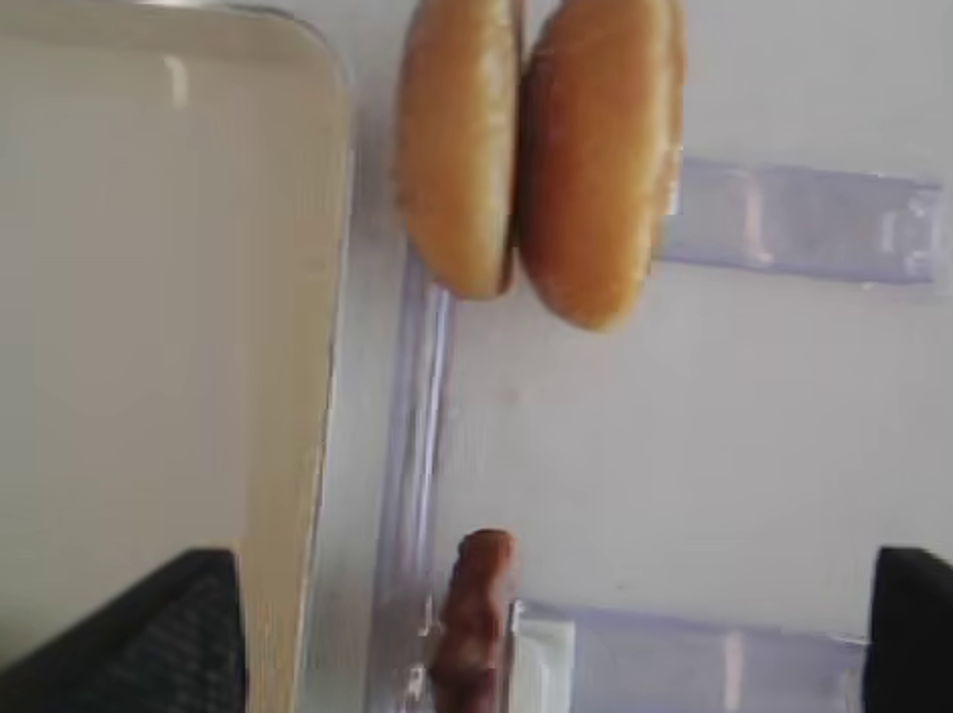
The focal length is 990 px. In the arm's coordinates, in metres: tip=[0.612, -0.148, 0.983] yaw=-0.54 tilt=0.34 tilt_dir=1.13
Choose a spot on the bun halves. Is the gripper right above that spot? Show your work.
Bun halves: pixel (532, 138)
Where the gripper would land: (572, 463)
Gap right in the picture: about -0.010 m
Gap up in the picture: about 0.085 m
Picture right, in the arm's axes = (cos(yaw), sin(yaw)) = (cos(-0.54), sin(-0.54)) = (0.858, -0.514)
Picture up, in the arm's axes = (-sin(yaw), cos(yaw)) = (0.514, 0.858)
Move = gap right * picture right + gap up * picture up = -0.010 * (0.858, -0.514) + 0.085 * (0.514, 0.858) = (0.035, 0.078) m
Target = tip + move = (0.612, -0.148) + (0.035, 0.078) = (0.647, -0.070) m
Length of the move = sqrt(0.035^2 + 0.078^2) = 0.085 m
Lined up (within 0.02 m)? 0.085 >= 0.02, so no
